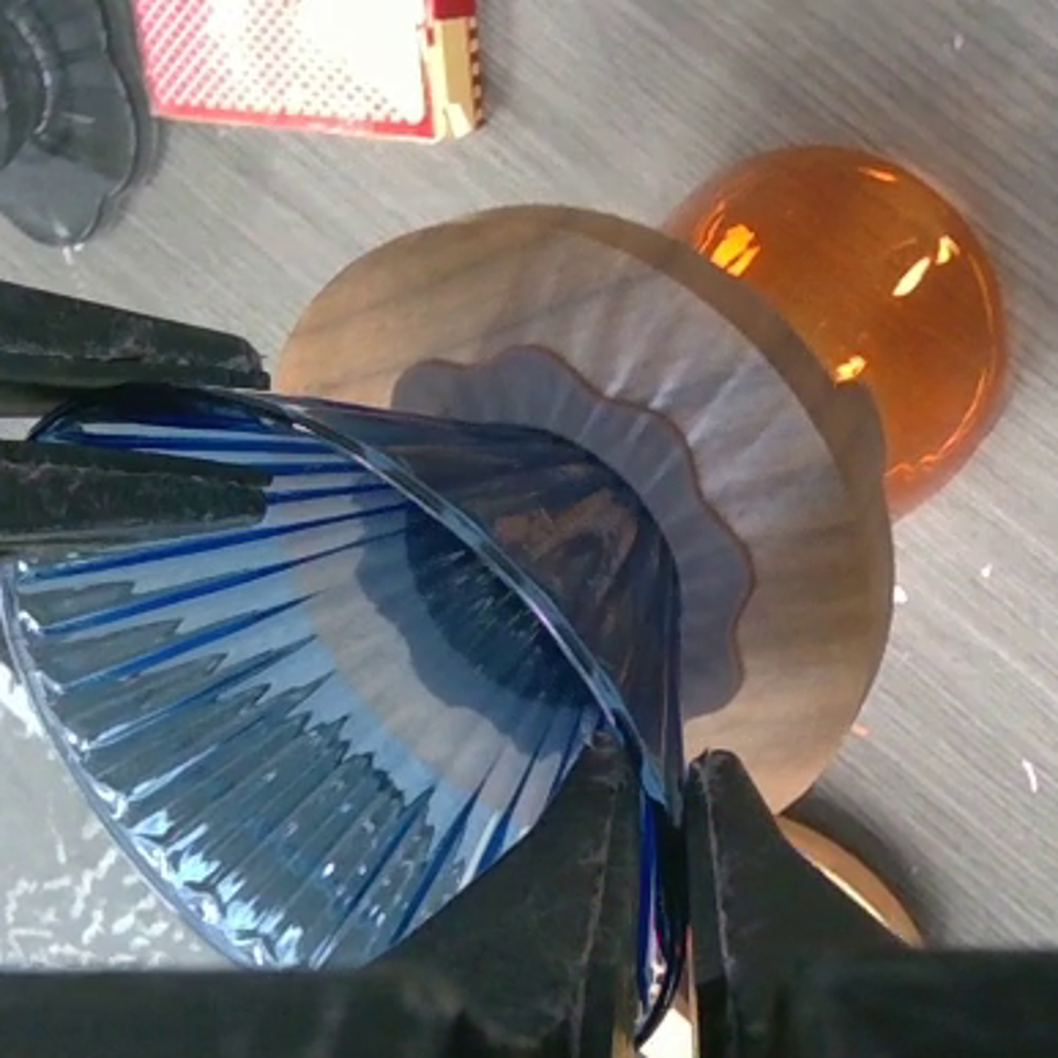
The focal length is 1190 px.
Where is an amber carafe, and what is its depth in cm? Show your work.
Position in the image: (865, 272)
Opposite edges: (764, 154), (985, 436)
Span in pixels = sqrt((985 - 764)^2 + (436 - 154)^2) = 358 px
Actual span ≈ 8.1 cm
Distance = focal length * actual span / span in pixels = 1190 * 8.1 / 358 = 26.9 cm
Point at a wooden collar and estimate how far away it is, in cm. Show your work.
Position in the image: (764, 416)
Opposite edges: (398, 238), (882, 661)
Span in pixels = sqrt((882 - 398)^2 + (661 - 238)^2) = 643 px
Actual span ≈ 8.8 cm
Distance = focal length * actual span / span in pixels = 1190 * 8.8 / 643 = 16.3 cm
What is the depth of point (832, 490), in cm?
15.4
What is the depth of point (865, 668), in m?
0.167
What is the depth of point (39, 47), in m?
0.317
